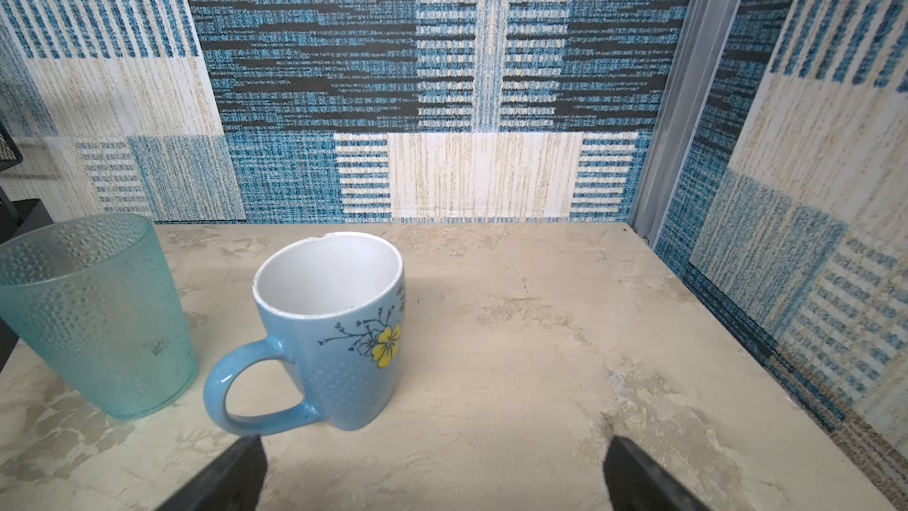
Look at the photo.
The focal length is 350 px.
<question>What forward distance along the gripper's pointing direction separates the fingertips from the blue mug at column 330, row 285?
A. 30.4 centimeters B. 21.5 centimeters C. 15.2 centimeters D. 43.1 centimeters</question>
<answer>C</answer>
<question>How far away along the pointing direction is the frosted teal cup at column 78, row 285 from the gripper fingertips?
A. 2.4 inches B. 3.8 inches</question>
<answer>B</answer>
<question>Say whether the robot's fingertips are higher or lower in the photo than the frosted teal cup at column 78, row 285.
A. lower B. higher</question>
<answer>A</answer>
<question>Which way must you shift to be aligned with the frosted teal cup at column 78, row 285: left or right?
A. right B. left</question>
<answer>B</answer>
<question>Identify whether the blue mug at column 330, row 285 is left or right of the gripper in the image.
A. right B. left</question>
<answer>B</answer>
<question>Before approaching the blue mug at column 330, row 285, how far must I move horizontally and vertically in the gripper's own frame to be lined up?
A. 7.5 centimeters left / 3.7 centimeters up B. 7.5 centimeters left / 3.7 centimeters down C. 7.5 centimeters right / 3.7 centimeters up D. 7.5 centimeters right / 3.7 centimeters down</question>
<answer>B</answer>
